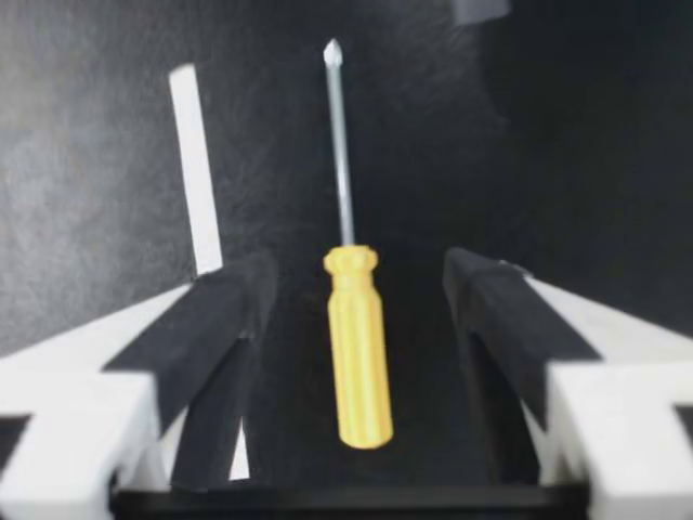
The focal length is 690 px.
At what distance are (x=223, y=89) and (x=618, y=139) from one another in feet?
0.477

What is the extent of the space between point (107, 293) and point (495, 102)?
0.521 ft

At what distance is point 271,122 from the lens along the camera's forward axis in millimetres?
253

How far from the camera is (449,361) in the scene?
0.255 m

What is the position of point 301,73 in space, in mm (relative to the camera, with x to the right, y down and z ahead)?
(-15, -72, 252)

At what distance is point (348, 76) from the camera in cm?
25.2

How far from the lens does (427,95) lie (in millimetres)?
252

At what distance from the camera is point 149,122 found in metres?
0.252

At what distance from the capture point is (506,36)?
25.1 centimetres

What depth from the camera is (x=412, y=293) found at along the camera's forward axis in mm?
254

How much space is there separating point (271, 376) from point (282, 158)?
0.081 meters

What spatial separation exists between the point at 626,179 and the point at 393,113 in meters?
0.088

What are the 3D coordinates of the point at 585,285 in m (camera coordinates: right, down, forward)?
(0.089, 0.006, 0.253)

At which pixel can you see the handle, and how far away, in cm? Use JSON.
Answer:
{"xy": [357, 347], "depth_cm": 23.4}

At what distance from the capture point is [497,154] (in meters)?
0.252
